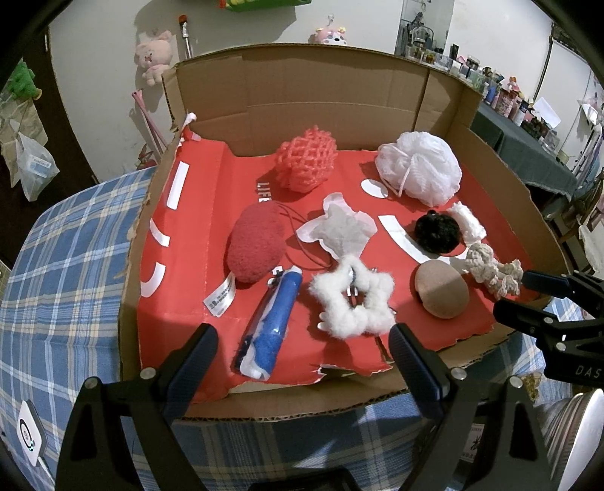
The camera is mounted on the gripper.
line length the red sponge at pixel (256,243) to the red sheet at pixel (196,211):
2.7 inches.
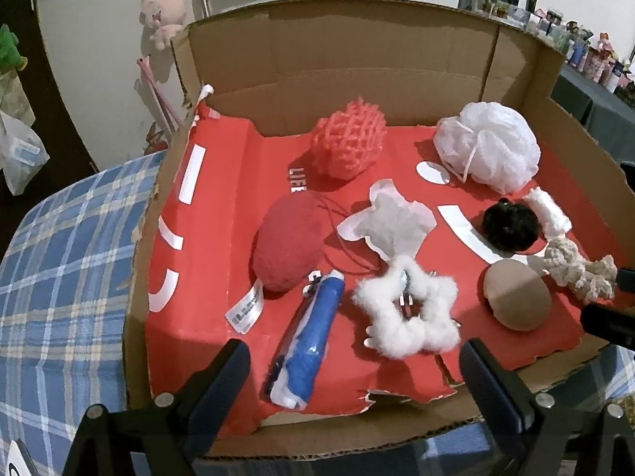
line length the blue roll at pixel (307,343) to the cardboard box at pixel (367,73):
9.1 inches.
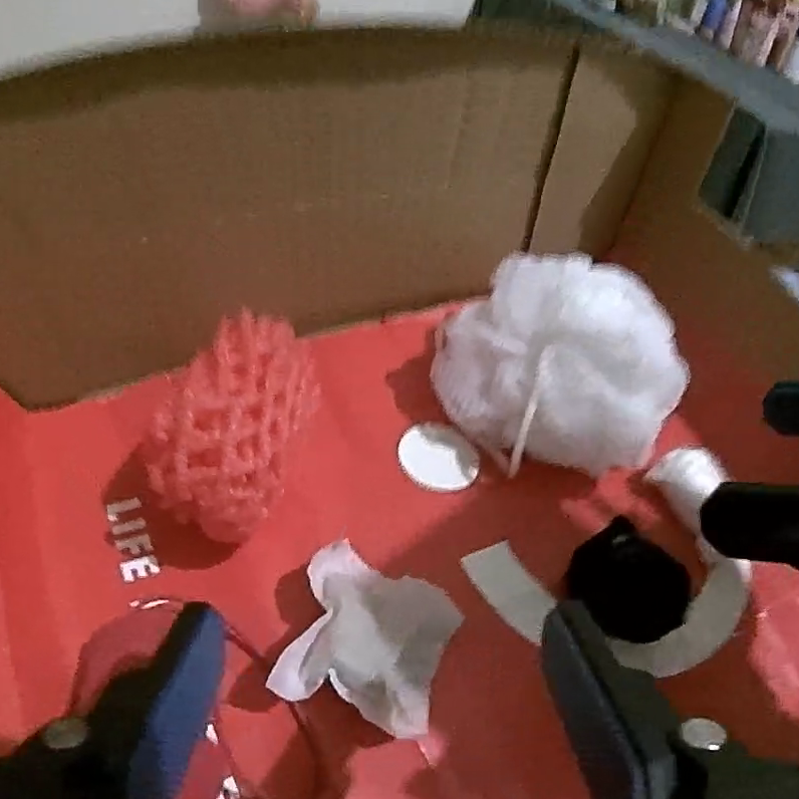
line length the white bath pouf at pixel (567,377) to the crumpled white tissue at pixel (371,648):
4.4 inches.
